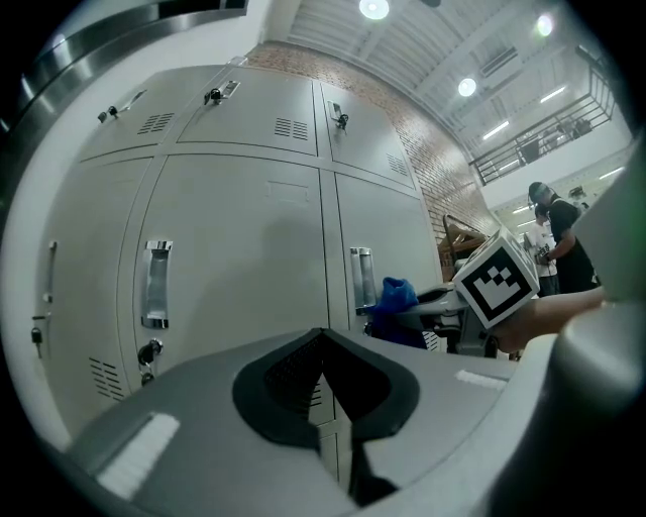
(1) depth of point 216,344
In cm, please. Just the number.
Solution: 14.3
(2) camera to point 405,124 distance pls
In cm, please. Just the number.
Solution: 185.9
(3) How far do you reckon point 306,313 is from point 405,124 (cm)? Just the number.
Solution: 312.3
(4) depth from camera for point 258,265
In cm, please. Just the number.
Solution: 18.3
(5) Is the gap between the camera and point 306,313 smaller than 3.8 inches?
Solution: No
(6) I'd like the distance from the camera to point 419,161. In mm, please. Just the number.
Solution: 1648
